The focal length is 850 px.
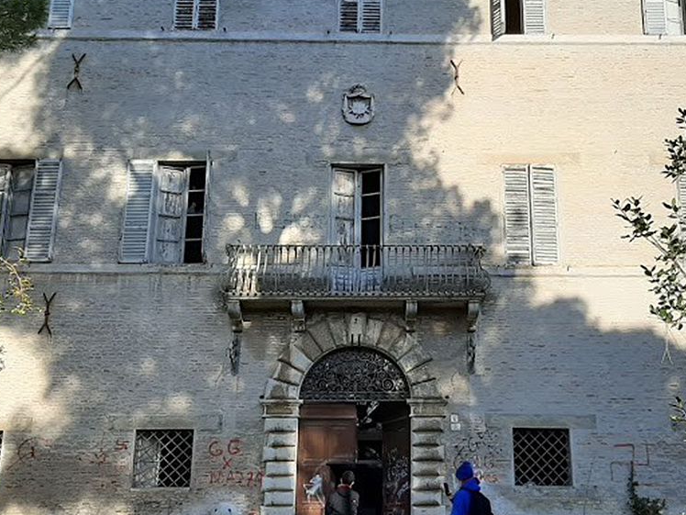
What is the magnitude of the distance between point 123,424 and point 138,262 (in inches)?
104

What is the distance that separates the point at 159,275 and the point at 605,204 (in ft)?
24.7

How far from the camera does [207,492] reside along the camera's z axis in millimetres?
13054

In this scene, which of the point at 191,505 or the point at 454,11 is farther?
the point at 454,11

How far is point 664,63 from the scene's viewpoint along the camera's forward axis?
48.8ft

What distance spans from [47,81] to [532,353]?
9.63m

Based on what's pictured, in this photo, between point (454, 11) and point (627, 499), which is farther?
point (454, 11)

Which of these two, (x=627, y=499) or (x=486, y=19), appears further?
(x=486, y=19)

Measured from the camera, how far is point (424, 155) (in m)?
14.6

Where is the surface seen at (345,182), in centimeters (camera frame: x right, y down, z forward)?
(5, -130, 1471)

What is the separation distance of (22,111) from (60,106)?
25.8 inches

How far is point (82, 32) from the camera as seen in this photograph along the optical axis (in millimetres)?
15519

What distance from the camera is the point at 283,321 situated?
45.1 feet

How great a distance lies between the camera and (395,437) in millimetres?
13739

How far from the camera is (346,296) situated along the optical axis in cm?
1328

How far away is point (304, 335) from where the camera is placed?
537 inches

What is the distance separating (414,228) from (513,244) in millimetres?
1670

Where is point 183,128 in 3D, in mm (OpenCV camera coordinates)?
(-2759, -2251, 14943)

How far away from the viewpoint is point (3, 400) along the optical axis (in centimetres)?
1353

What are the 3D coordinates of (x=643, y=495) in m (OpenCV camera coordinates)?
(4.57, 3.61, 12.73)

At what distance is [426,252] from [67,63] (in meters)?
7.26
